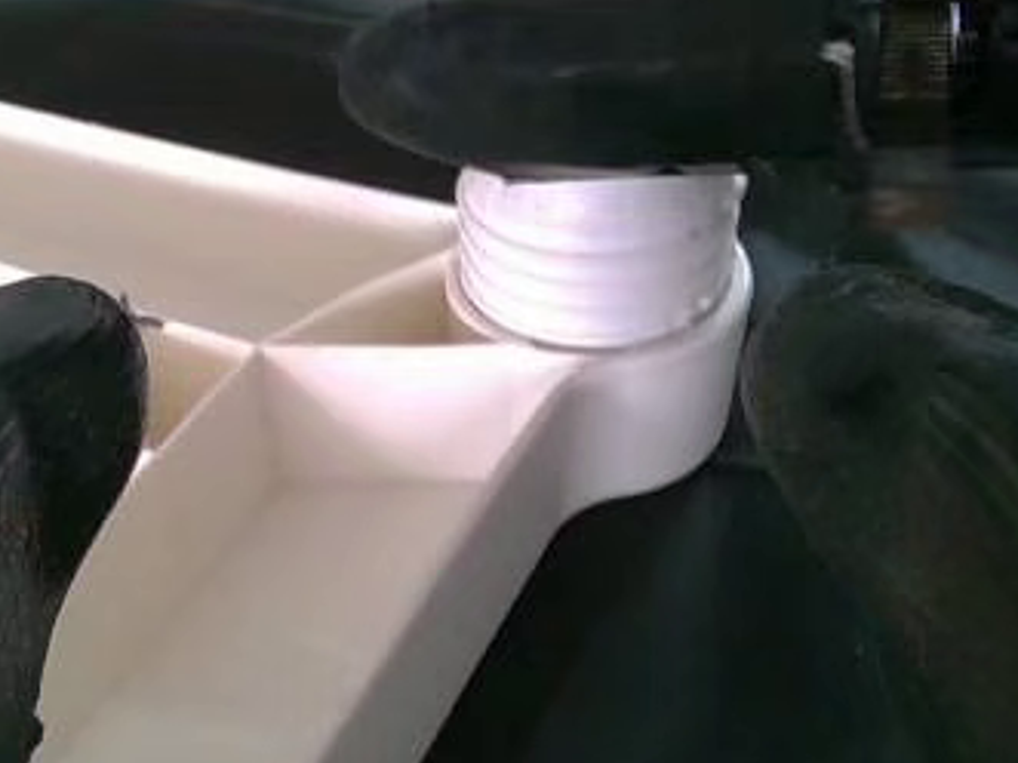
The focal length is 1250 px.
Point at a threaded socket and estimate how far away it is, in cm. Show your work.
Position in the image: (598, 247)
Endpoints: (453, 257), (736, 261)
Apparent size = √((736 − 453)² + (261 − 257)²) = 283 px
Real size ≈ 4.8 cm
Distance from the camera = focal length × real size ÷ apparent size = 1250 × 4.8 ÷ 283 = 21.2 cm
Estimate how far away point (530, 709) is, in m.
0.199
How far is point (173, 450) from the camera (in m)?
0.205
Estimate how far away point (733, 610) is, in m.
0.210
